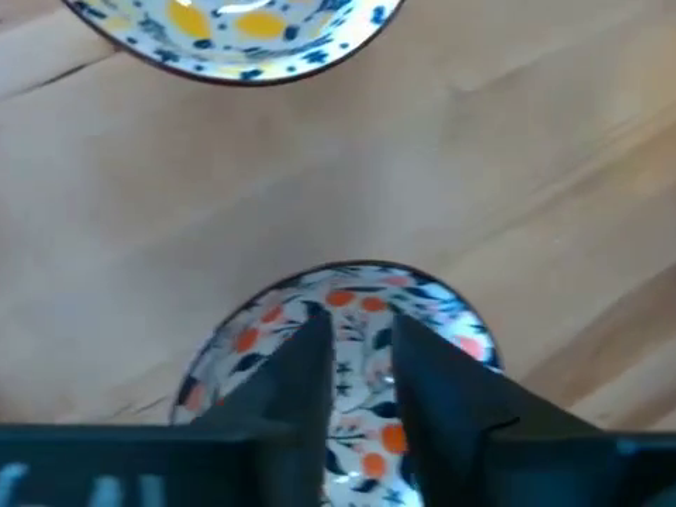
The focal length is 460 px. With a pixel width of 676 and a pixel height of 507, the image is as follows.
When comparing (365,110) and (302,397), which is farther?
(365,110)

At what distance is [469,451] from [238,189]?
0.148 meters

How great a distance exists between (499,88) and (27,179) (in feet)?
0.669

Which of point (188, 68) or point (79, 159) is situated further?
point (79, 159)

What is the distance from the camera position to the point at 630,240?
251mm

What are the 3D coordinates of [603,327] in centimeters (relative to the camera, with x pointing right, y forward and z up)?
(14.7, 25.3, -4.1)

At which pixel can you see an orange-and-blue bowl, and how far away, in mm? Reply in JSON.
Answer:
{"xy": [354, 304], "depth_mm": 159}

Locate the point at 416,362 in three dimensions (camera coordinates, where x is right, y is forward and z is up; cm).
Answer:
(1.4, 8.4, -2.0)

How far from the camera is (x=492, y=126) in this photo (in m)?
0.218

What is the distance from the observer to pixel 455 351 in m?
0.084

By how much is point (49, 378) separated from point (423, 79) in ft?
0.654

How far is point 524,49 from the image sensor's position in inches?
8.59

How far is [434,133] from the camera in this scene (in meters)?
0.210

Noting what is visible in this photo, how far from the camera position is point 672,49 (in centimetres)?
24.3

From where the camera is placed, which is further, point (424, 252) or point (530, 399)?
point (424, 252)

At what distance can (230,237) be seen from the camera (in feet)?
0.620

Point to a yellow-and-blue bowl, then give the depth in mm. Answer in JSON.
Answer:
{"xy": [233, 28], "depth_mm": 178}

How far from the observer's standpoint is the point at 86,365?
0.585ft

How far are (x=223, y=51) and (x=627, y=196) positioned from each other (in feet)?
0.714
